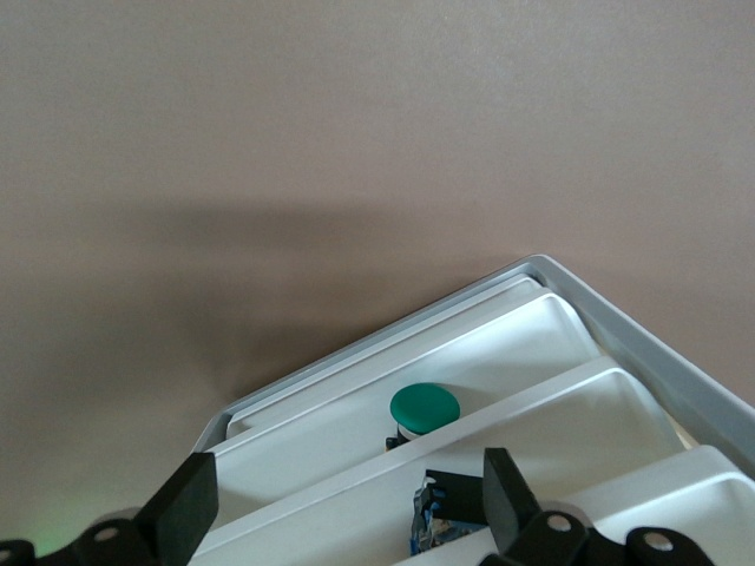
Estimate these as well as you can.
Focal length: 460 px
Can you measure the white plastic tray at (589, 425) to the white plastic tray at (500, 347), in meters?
Approximately 0.075 metres
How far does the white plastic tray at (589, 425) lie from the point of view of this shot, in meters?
Approximately 0.188 metres
